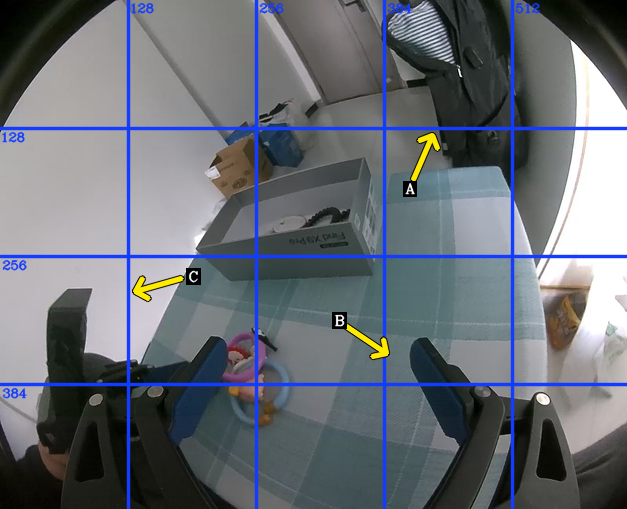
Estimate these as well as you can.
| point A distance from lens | 104 cm |
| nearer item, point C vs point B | Point B |
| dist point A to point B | 130 cm |
